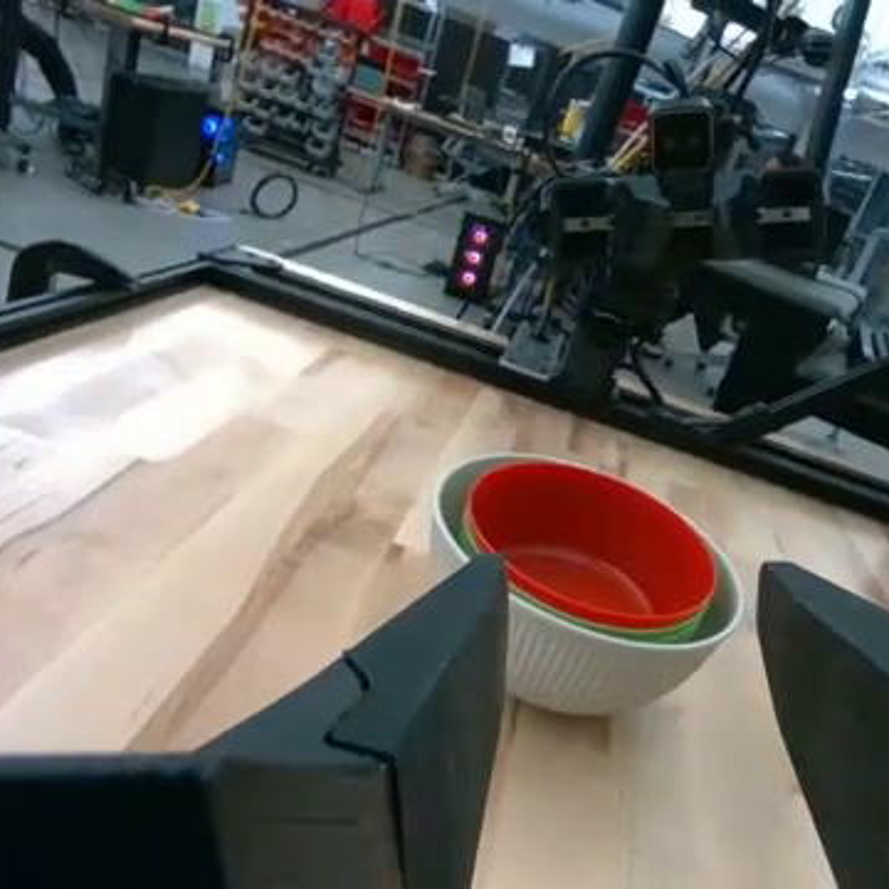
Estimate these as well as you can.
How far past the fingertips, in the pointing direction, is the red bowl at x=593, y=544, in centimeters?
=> The red bowl at x=593, y=544: 29.8 centimeters.
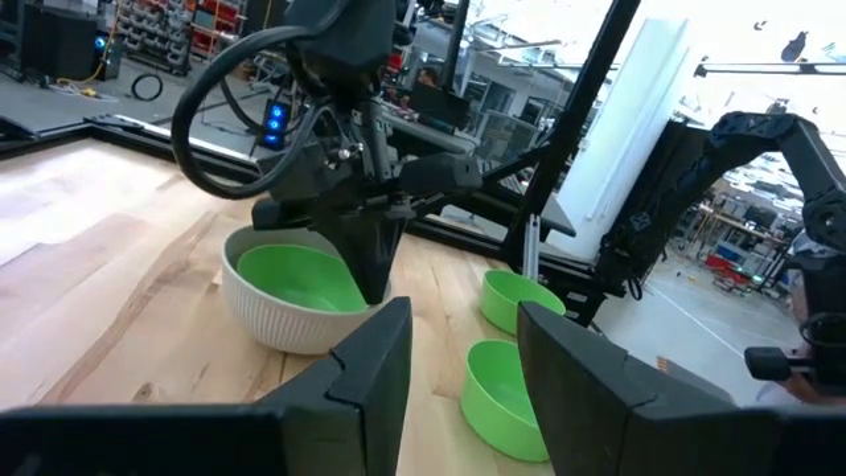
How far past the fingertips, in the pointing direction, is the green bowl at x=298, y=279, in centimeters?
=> The green bowl at x=298, y=279: 29.6 centimeters.
